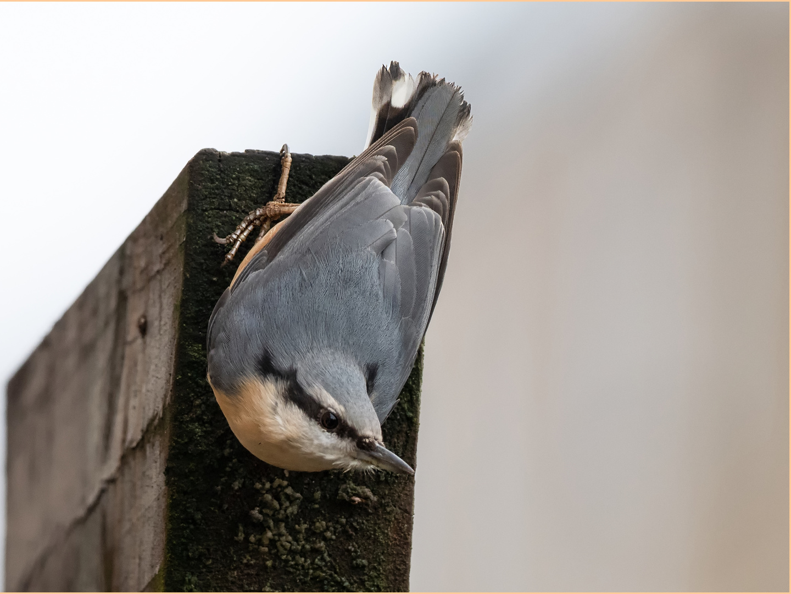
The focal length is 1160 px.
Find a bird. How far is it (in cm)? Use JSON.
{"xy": [343, 290], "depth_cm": 32.3}
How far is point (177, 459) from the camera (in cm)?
34.7
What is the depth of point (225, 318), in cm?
32.7
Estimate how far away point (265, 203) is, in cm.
36.4
